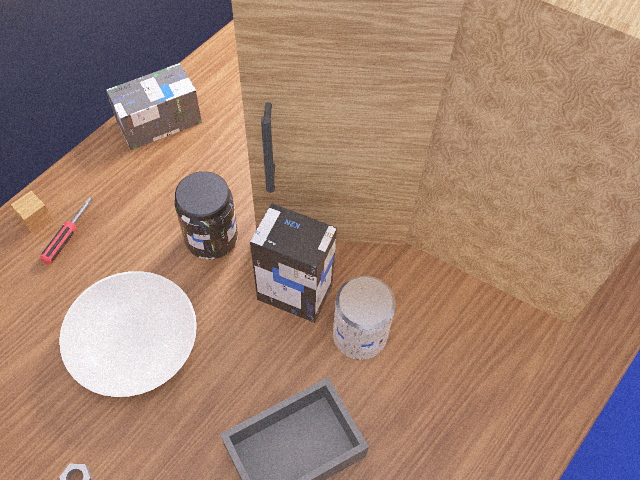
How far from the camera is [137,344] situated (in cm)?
97.1

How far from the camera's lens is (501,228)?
91.5 centimetres

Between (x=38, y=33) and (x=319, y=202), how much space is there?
2.066 ft

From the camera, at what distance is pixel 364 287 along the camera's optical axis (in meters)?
0.90

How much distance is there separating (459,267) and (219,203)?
35.5 cm

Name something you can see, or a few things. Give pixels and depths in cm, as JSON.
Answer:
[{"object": "jar", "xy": [206, 215], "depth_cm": 94.2}, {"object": "block", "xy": [31, 211], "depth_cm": 103.5}]

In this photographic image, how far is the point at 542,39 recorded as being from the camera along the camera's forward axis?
2.172 ft

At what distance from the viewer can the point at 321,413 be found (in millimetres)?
930

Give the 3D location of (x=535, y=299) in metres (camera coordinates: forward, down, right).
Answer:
(0.999, 0.082, 0.297)

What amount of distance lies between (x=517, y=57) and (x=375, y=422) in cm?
48.6

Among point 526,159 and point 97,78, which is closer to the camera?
point 526,159

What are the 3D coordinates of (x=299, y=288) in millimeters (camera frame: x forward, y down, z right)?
(923, 62, -26)

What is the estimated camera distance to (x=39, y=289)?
1.01m

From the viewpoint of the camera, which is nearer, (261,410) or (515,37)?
(515,37)

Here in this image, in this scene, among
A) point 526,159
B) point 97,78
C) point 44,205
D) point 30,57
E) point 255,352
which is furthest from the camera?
point 97,78

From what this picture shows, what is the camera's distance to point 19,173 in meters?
1.40

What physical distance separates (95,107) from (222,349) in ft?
2.37

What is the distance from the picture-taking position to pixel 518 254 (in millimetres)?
939
